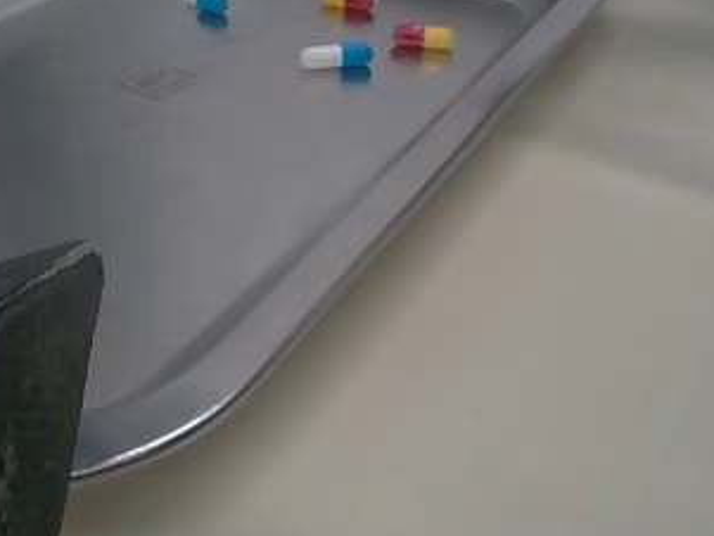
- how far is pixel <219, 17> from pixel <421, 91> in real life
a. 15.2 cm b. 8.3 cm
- b. 8.3 cm
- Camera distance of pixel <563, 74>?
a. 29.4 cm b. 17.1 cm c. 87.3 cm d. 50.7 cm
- a. 29.4 cm
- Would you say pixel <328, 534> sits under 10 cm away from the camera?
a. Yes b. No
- b. No
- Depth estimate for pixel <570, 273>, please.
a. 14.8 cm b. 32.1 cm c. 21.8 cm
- c. 21.8 cm
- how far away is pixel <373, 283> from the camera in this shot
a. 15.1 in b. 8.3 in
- b. 8.3 in
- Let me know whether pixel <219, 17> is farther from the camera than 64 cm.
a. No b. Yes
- a. No
